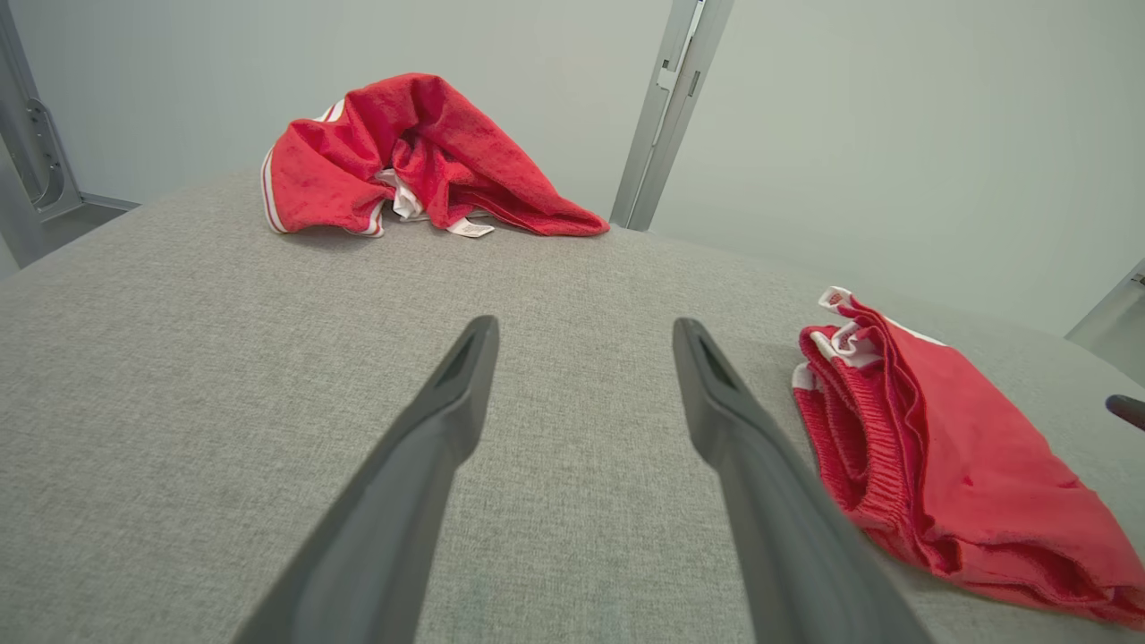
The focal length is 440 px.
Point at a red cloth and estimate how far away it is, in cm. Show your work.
Pixel: (403, 126)
Edges: (436, 77), (436, 225)
Apparent size = 225 - 77 = 148 px
Actual size ≈ 10.7 cm
Distance = focal length * actual size / apparent size = 440 * 10.7 / 148 = 31.8 cm
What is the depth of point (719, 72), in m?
0.629
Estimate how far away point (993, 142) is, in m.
0.666
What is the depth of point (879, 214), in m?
0.738
